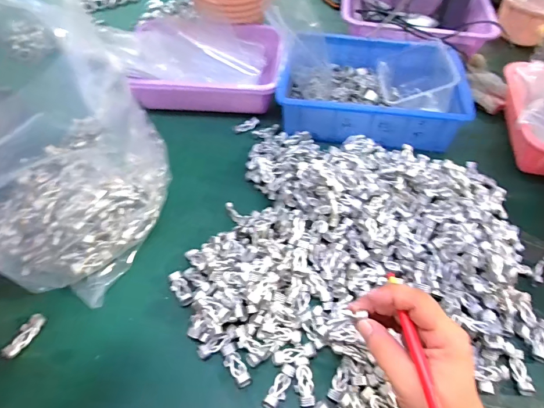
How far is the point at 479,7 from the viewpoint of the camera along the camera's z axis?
700 millimetres

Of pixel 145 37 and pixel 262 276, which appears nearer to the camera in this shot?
pixel 262 276

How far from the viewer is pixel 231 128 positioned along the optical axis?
0.61m

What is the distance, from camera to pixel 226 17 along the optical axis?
0.65 meters

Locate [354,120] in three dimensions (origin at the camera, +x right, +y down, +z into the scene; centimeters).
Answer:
(12.9, -13.0, 54.5)

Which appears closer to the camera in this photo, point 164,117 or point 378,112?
point 378,112

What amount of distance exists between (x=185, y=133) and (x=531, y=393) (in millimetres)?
574

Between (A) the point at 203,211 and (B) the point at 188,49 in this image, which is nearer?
(A) the point at 203,211

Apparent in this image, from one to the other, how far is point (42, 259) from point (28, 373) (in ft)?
0.39

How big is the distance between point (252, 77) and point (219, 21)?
0.372 feet

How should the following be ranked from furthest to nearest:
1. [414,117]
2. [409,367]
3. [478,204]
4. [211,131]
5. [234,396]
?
[211,131] → [414,117] → [478,204] → [234,396] → [409,367]

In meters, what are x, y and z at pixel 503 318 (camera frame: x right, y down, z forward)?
(0.267, 0.133, 0.392)

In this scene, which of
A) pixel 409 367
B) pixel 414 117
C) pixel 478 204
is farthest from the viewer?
pixel 414 117

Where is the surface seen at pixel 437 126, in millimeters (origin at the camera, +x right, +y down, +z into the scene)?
(254, -118, 525)

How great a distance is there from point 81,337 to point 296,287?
9.48 inches

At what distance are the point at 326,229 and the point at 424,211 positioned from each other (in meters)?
0.13

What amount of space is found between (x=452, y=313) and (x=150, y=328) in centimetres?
33.9

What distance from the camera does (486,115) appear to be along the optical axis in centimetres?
62.9

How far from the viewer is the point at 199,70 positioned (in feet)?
2.10

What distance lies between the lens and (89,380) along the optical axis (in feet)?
1.29

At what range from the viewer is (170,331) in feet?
1.39

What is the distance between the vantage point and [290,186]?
0.47m

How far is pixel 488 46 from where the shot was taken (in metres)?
0.75
